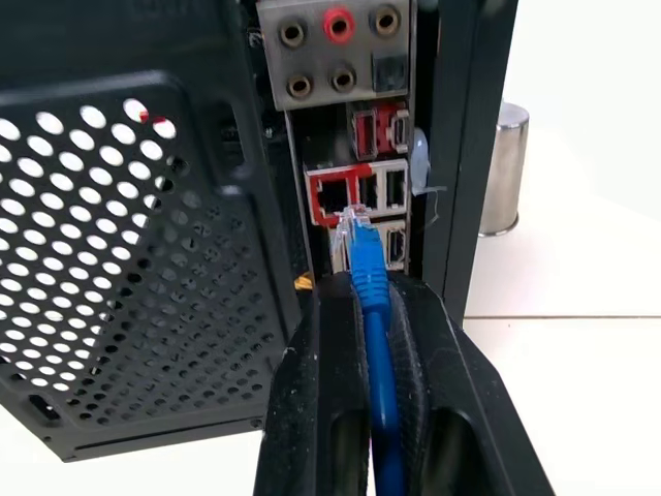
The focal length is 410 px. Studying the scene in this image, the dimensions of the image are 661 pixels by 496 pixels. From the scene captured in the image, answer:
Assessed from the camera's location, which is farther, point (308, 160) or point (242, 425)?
point (242, 425)

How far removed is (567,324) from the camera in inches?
9.09

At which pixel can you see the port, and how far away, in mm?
[331,194], 133 mm

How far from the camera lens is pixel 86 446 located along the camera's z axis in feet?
0.622

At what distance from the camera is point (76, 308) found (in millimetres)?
142

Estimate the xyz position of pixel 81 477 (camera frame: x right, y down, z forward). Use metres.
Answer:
(-0.117, 0.110, 0.193)

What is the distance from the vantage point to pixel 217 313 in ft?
0.499

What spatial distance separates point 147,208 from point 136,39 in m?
0.048

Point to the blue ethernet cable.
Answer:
[369,271]

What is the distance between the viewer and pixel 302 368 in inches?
2.51

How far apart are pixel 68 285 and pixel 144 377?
0.174ft

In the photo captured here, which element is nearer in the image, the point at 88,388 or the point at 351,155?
the point at 351,155

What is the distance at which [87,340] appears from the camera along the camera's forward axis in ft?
0.496

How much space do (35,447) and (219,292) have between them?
152 mm

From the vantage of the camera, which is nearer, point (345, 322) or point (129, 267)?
point (345, 322)

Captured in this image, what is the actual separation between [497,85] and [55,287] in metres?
0.154

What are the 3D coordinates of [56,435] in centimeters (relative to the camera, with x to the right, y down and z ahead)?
(-12.1, 8.4, 18.1)

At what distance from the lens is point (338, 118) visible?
0.403ft

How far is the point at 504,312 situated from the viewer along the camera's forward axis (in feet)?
0.795
